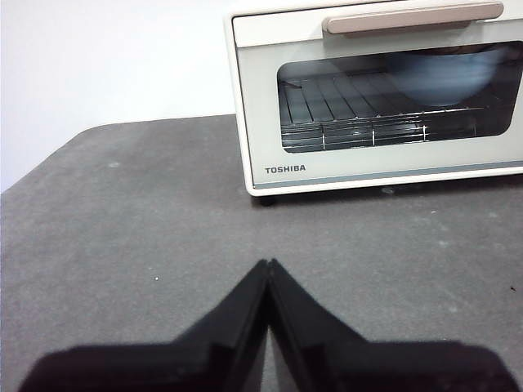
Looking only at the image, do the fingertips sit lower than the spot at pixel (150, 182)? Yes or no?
Yes.
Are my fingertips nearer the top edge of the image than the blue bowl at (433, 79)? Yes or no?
No.
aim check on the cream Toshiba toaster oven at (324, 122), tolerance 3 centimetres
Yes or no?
no
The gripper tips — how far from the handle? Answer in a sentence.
The separation between the fingertips and the handle measures 26.3 centimetres.
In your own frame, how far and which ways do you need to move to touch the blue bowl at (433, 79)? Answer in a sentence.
The TCP reaches the blue bowl after a tool-frame translation of 15.0 centimetres to the right, 5.2 centimetres up and 25.0 centimetres forward.
